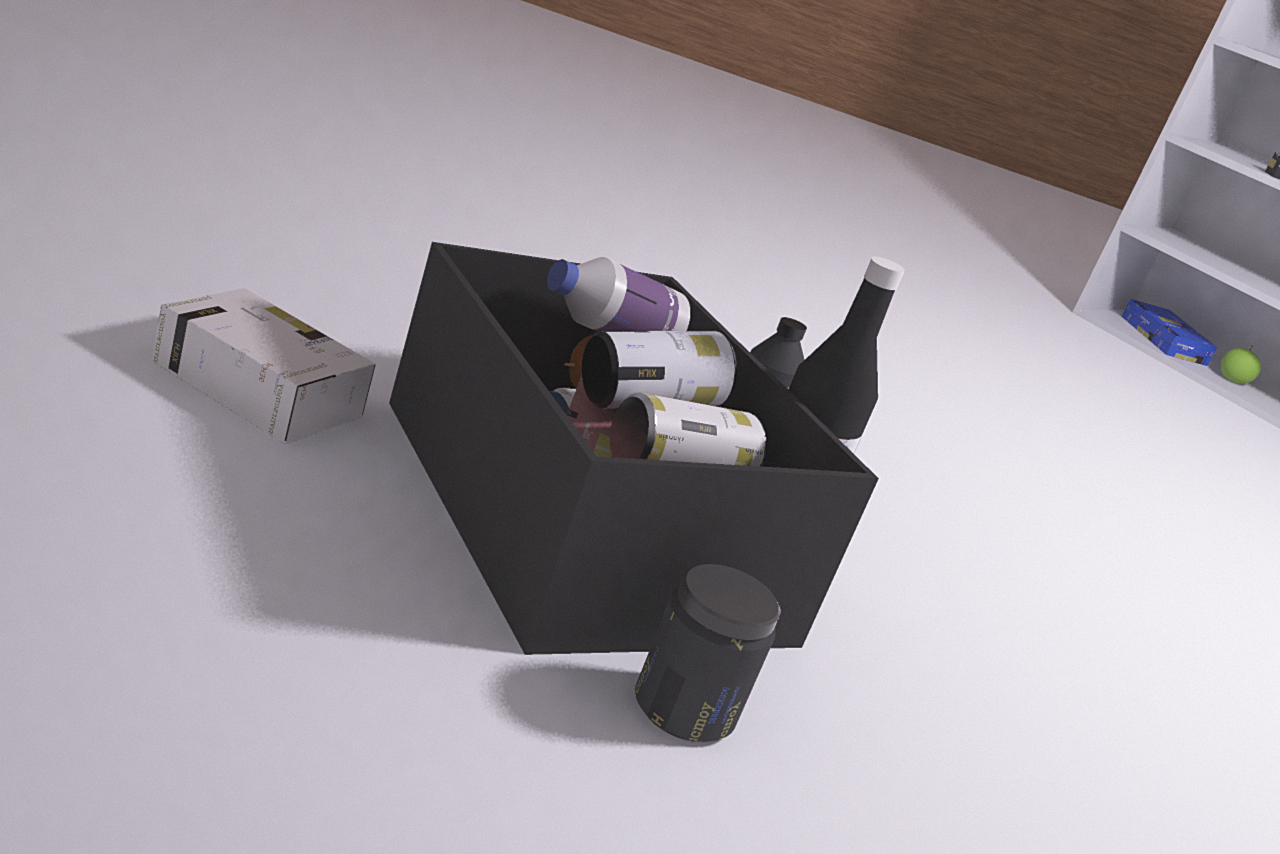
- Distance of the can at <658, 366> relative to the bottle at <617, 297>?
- About 0.118 metres.
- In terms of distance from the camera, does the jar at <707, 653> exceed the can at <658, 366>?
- No.
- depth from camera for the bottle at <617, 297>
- About 1.191 metres.
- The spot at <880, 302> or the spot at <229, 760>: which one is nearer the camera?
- The spot at <229, 760>.
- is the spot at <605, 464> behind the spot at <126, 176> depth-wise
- No.
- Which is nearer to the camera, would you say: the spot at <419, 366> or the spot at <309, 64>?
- The spot at <419, 366>.
